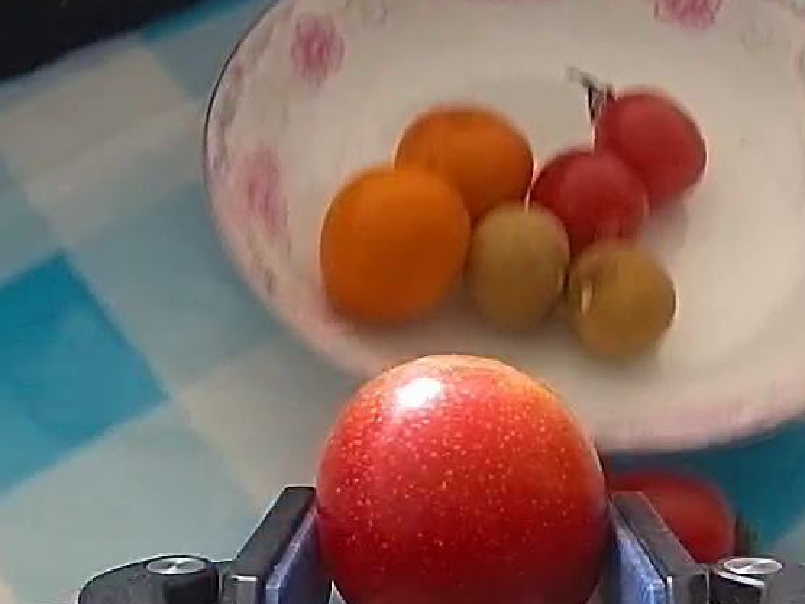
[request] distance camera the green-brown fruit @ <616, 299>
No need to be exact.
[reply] About 24 cm.
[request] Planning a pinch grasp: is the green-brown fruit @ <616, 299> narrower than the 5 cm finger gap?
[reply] Yes.
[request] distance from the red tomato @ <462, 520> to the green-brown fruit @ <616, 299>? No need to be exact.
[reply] Somewhere around 12 cm.
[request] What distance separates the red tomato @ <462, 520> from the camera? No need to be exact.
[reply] Somewhere near 13 cm.
